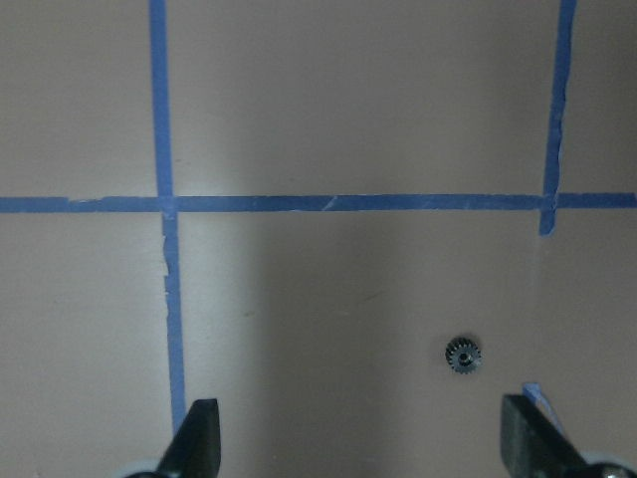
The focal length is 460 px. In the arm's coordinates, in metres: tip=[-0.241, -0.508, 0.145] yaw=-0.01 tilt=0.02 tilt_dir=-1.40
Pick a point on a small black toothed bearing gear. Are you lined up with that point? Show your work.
Small black toothed bearing gear: pixel (463, 356)
Spot straight below the gripper: (340, 297)
Error right in the image: about 0.081 m
Error up in the image: about -0.041 m
Image right, in the arm's axes = (cos(yaw), sin(yaw)) = (cos(-0.01), sin(-0.01)) = (1.000, -0.010)
Image up, in the arm's axes = (-sin(yaw), cos(yaw)) = (0.010, 1.000)
Move = error right * image right + error up * image up = 0.081 * (1.000, -0.010) + (-0.041) * (0.010, 1.000) = (0.081, -0.042) m
Target = tip + move = (-0.241, -0.508) + (0.081, -0.042) = (-0.160, -0.550) m
Distance to move = sqrt(0.081^2 + (-0.042)^2) = 0.091 m
Lined up (within 0.02 m)? 0.091 >= 0.02, so no
